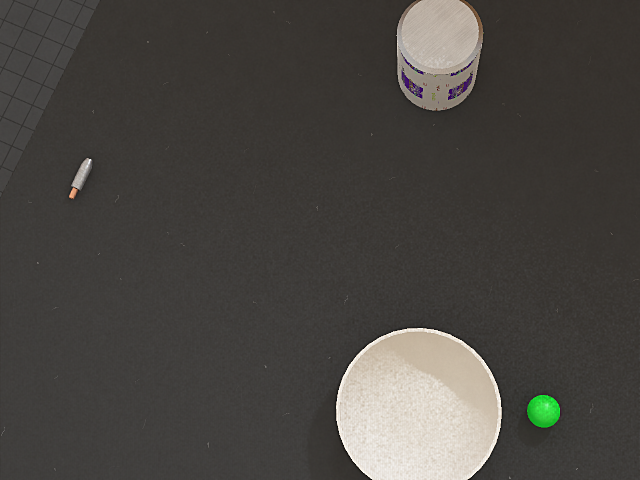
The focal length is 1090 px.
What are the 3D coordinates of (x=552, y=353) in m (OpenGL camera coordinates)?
(0.210, -0.103, -0.983)

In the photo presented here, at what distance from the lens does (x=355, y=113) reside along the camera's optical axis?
3.409 feet

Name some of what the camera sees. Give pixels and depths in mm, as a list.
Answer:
- plug [81,177]: 1038 mm
- ball [543,411]: 946 mm

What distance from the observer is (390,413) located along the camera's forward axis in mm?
980

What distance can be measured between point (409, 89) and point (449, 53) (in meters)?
0.082

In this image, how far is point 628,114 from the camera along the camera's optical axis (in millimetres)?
1018

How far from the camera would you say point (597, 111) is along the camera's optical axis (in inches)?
40.19

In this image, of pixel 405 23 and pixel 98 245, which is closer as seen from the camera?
pixel 405 23

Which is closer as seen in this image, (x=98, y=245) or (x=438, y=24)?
(x=438, y=24)

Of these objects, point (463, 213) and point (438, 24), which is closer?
point (438, 24)

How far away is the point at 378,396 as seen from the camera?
0.983 m

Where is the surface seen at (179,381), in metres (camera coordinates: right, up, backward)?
(-0.130, -0.131, -1.004)

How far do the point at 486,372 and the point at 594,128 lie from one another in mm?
257

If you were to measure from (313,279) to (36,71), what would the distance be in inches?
39.18

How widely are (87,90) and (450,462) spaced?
1.628 ft

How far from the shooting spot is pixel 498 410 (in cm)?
93.7

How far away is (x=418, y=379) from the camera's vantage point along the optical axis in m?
0.984

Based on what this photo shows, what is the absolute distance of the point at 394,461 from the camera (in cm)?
96.3
